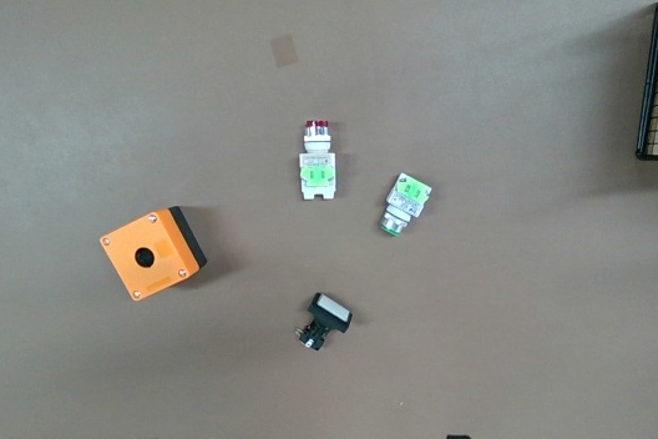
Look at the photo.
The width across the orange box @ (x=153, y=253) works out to 8.8 cm.
